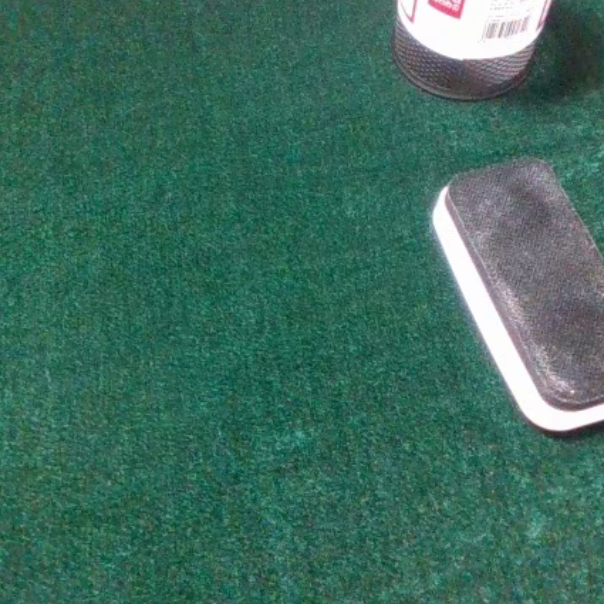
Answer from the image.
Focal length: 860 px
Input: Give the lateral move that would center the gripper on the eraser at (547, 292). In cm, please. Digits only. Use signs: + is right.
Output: +11.3
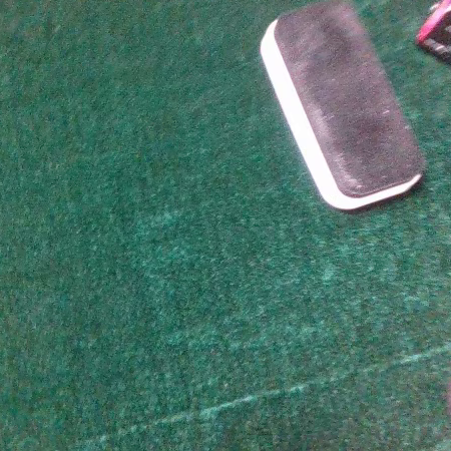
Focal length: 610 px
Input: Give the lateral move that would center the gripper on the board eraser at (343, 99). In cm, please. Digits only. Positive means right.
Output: +9.3
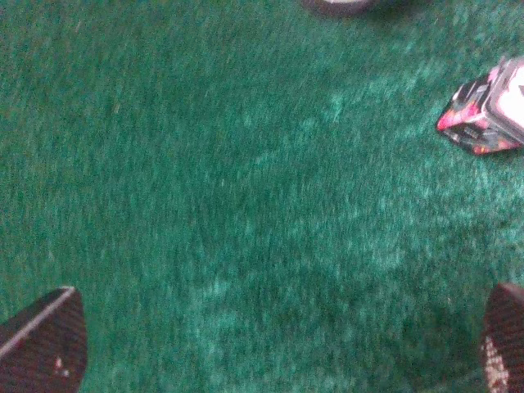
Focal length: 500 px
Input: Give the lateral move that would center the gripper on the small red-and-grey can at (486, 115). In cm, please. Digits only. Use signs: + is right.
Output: +14.0
